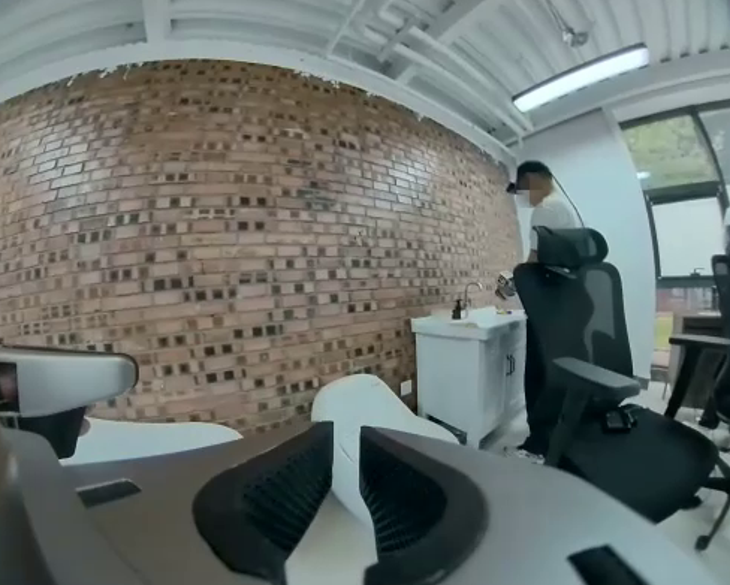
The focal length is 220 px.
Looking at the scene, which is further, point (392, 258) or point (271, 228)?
point (392, 258)

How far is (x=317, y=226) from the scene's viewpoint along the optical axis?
3.721 ft

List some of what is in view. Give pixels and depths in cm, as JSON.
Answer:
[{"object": "bathtub", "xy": [162, 437], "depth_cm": 61.2}]

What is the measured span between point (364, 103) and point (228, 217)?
123.8 centimetres

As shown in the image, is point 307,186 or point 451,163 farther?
point 451,163

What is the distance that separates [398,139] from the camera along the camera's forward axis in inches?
58.29

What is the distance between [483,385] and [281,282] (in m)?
1.15

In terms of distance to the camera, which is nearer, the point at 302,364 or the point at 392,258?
the point at 302,364

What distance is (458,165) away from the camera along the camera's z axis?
184.2 cm

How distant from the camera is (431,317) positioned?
4.799 ft

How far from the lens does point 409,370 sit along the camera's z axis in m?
1.41

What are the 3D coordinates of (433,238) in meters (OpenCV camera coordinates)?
(0.485, -0.387, 1.578)

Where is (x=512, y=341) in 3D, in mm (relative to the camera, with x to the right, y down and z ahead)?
(889, 281, 1216)

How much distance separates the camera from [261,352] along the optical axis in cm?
95.2

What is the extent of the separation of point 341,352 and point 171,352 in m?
0.82

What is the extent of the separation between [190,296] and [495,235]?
8.126 feet

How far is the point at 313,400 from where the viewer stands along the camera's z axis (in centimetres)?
106.6

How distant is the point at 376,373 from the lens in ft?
4.18
